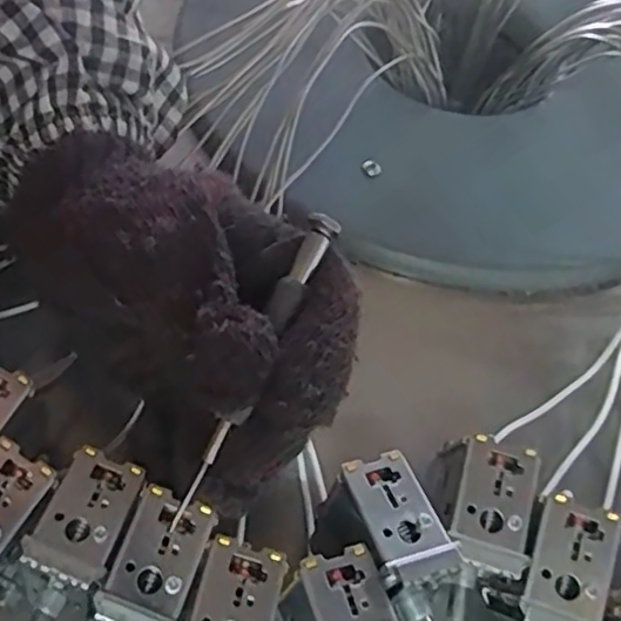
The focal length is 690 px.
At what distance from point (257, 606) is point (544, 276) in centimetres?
21.3

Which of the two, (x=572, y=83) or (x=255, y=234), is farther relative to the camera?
(x=572, y=83)

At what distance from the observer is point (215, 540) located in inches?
7.53

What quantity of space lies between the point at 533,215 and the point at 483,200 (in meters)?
0.03

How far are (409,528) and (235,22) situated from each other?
9.29 inches

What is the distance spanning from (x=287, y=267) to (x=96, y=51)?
0.11 meters

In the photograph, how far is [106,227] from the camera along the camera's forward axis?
0.654 ft

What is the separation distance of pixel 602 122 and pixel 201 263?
28.3 centimetres

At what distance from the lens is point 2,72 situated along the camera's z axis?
0.788 ft

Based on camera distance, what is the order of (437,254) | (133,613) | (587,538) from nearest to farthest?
(133,613)
(587,538)
(437,254)

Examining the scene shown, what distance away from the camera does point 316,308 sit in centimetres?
19.7

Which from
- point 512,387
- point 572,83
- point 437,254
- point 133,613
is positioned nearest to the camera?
point 133,613

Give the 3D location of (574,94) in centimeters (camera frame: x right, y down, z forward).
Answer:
(14.1, -11.7, 39.5)

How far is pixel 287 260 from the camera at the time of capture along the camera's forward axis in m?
0.21

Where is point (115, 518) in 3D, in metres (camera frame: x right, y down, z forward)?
(-0.055, 0.059, 0.192)

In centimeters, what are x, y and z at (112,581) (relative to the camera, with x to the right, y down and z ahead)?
(-5.3, 7.3, 18.1)

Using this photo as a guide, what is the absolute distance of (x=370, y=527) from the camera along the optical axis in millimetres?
199

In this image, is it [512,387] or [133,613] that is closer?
[133,613]

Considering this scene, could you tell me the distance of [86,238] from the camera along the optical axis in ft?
0.66

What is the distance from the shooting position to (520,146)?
1.237 feet

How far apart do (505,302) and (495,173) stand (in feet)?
0.25

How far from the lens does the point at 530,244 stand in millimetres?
341

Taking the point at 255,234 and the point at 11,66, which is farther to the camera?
the point at 11,66
